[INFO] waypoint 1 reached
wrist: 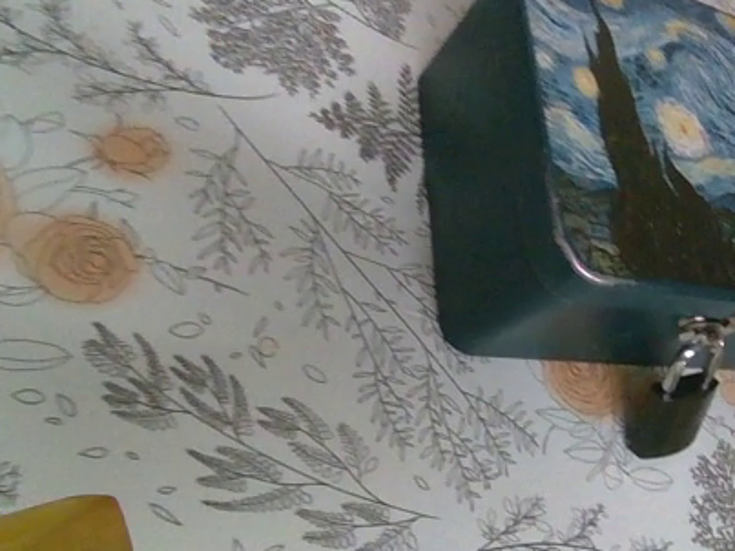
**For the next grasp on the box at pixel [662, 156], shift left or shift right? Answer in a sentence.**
Relative to the gripper, the box at pixel [662, 156] is on the right.

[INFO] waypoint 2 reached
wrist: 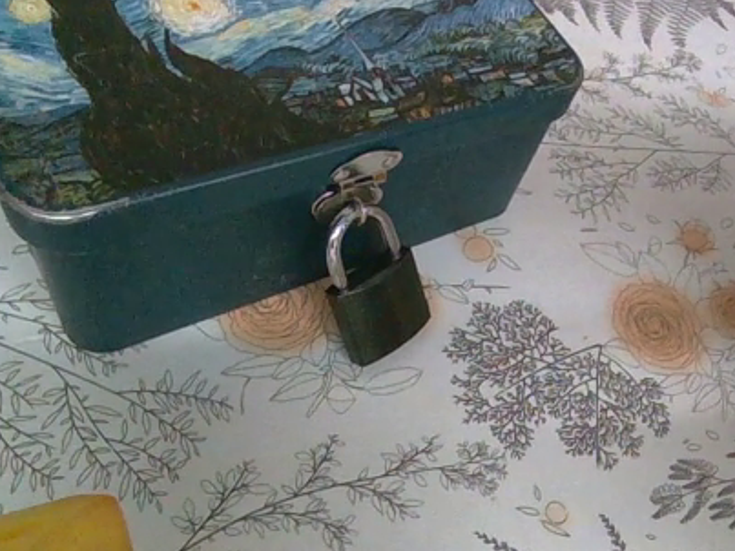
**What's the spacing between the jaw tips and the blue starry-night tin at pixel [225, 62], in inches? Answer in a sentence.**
Measured from the fingertips, the blue starry-night tin at pixel [225, 62] is 6 inches away.

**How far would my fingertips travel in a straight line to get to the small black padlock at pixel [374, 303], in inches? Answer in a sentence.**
Distance from the claw tips to the small black padlock at pixel [374, 303] is estimated at 5 inches.

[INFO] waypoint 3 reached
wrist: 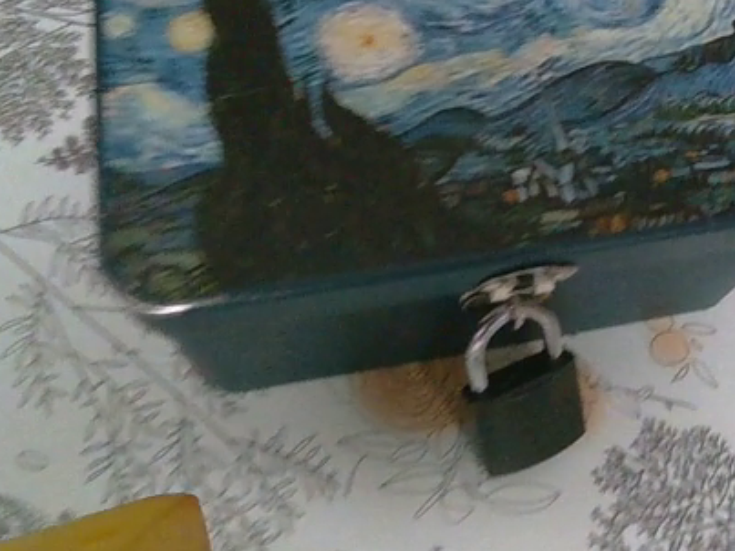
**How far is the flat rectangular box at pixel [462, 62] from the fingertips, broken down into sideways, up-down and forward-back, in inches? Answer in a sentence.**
To bring the fingertips to the flat rectangular box at pixel [462, 62], the gripper must move 0 inches to the left, 2 inches up and 4 inches forward.

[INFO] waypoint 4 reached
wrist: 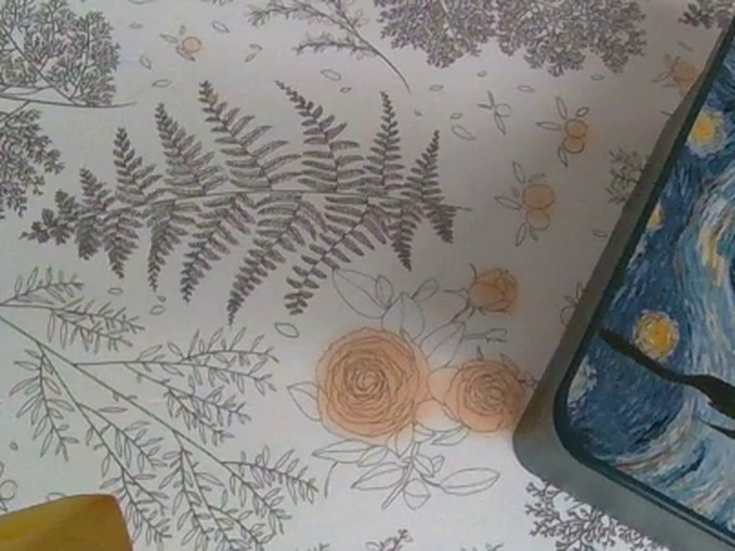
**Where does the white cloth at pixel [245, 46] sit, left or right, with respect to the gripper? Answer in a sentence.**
To reach the white cloth at pixel [245, 46], the hand has to go left.

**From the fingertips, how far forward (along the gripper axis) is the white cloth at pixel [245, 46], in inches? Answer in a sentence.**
Counting only the direction the gripper points, the white cloth at pixel [245, 46] is ahead of the jaw tips by 9 inches.

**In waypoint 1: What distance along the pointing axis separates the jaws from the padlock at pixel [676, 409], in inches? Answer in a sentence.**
Counting only the direction the gripper points, the padlock at pixel [676, 409] is ahead of the jaw tips by 5 inches.

